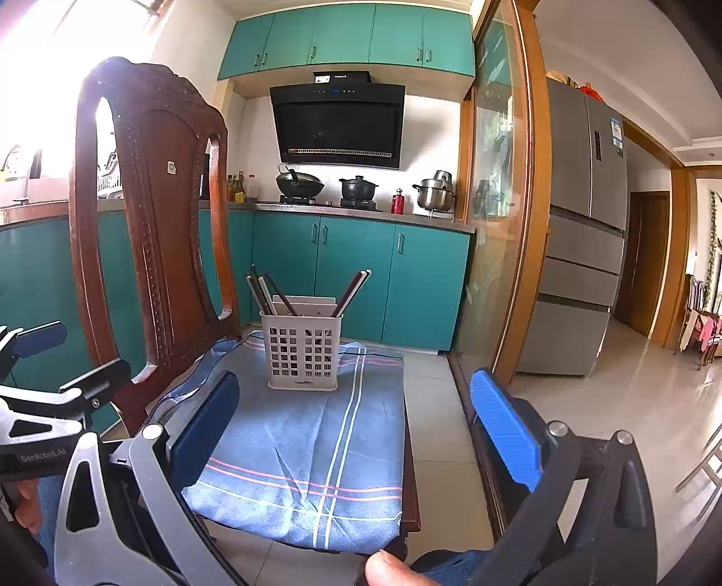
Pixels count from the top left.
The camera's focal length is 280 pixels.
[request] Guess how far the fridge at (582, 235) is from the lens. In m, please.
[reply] Seen from the camera, the fridge at (582, 235) lies at a depth of 1.183 m.
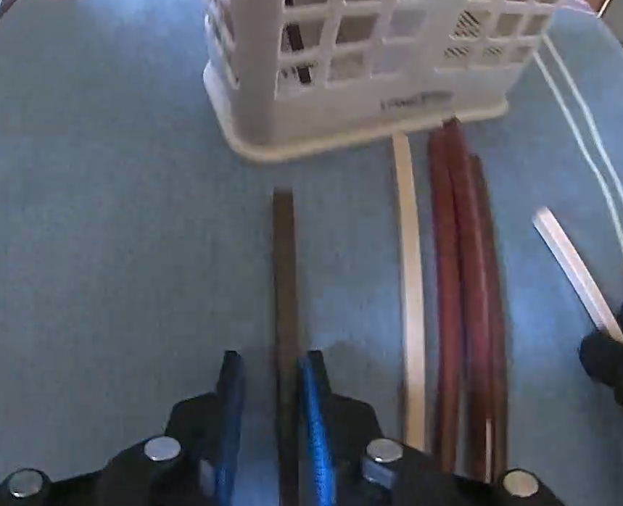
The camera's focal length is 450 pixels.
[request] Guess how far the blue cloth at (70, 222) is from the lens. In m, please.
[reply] Seen from the camera, the blue cloth at (70, 222) lies at a depth of 0.132 m.
